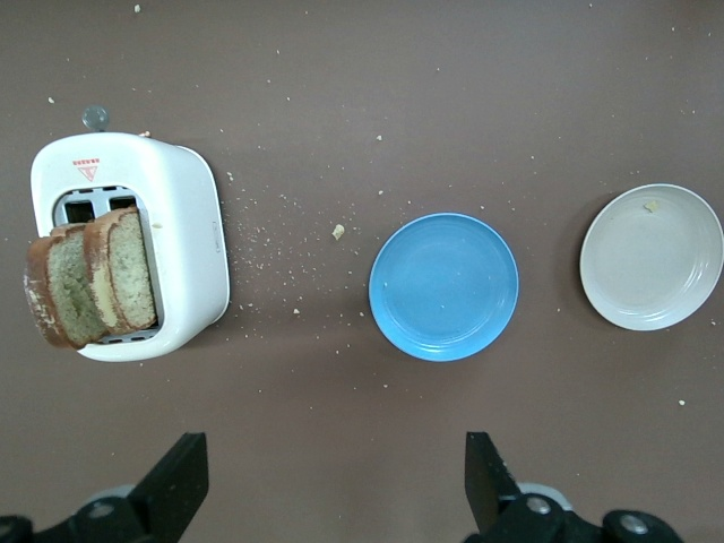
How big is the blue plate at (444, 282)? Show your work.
Physical size ≈ 19.7 cm
Edges: (390, 340), (496, 234)
Size in the image = √((496 − 390)² + (340 − 234)²) = 150 px
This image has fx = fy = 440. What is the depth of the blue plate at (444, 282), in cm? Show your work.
Depth = focal length × physical size ÷ size in the image = 440 × 19.7 ÷ 150 = 57.8 cm
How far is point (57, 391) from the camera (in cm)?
60.0
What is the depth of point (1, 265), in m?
0.571
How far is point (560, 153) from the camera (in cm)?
57.6
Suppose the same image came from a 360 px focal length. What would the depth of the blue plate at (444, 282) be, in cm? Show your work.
Depth = focal length × physical size ÷ size in the image = 360 × 19.7 ÷ 150 = 47.3 cm
